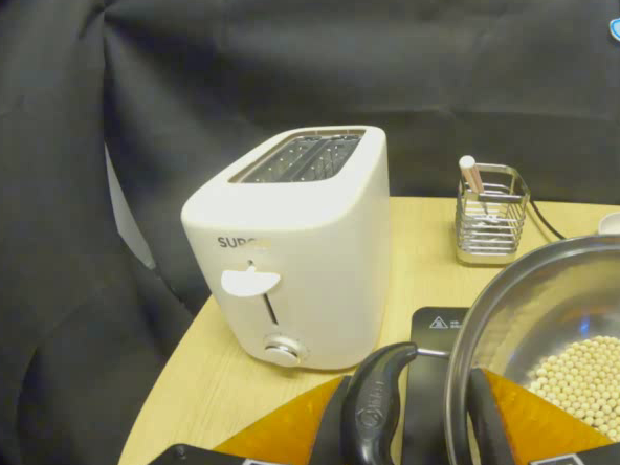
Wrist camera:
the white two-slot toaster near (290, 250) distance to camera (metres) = 0.218
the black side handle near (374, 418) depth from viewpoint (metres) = 0.103
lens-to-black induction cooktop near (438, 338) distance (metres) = 0.236
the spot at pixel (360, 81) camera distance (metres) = 0.462
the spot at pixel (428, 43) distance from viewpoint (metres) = 0.403
